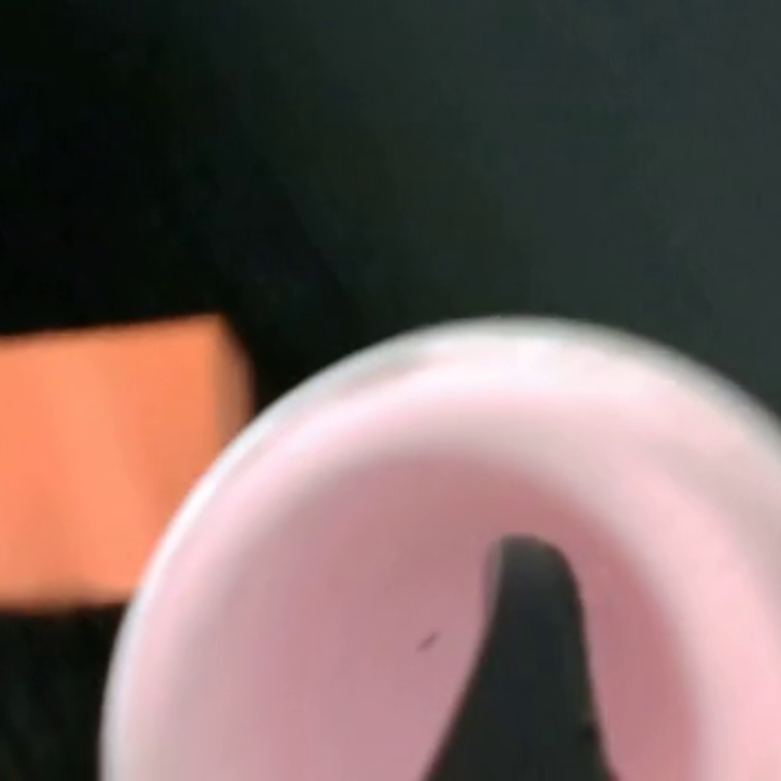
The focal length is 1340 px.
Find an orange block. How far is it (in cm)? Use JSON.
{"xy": [94, 423], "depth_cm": 19.6}
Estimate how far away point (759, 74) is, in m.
0.22
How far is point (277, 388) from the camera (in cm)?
21.3
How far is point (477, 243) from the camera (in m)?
0.22
